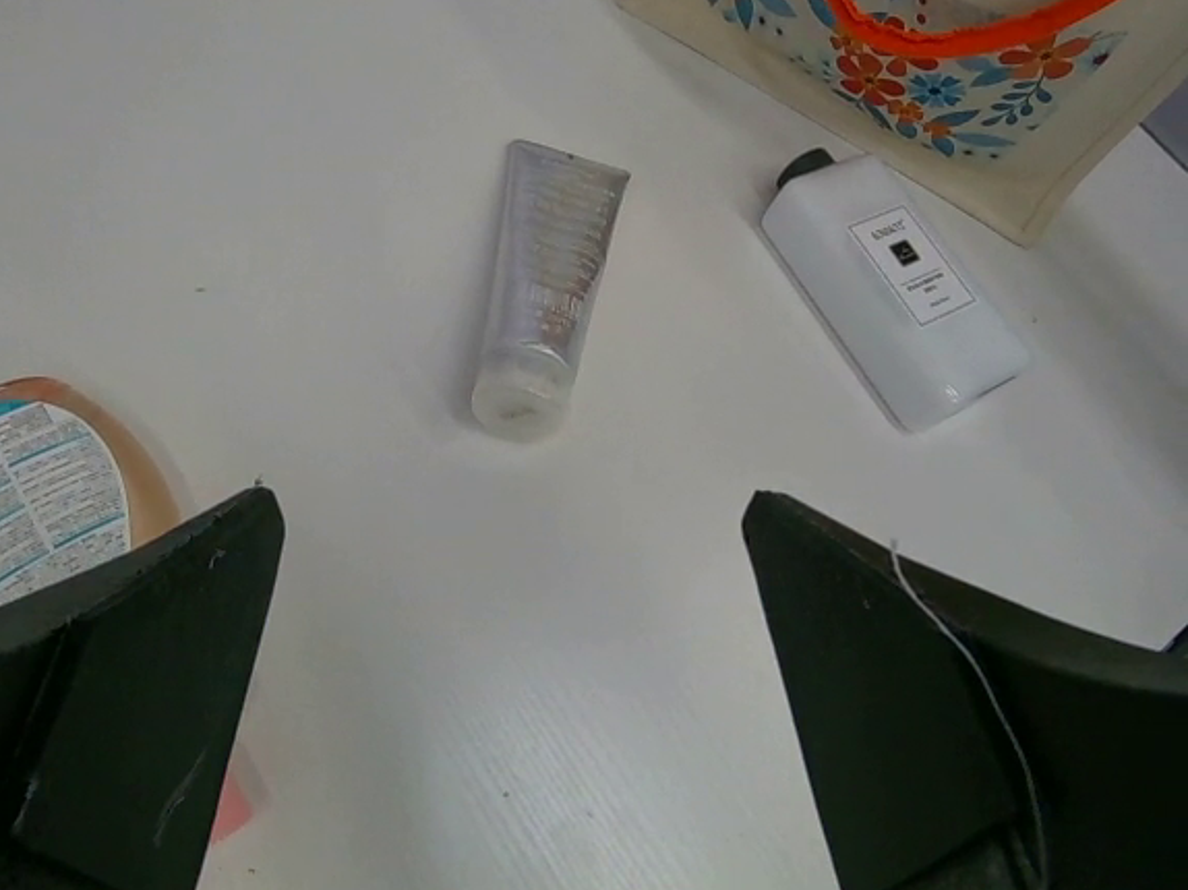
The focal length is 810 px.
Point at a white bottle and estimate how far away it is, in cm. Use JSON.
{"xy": [919, 330], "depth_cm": 44.3}
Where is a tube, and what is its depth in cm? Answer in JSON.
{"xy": [563, 197], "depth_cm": 46.6}
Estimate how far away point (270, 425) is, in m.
0.40
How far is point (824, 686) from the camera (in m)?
0.12
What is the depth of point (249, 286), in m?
0.42
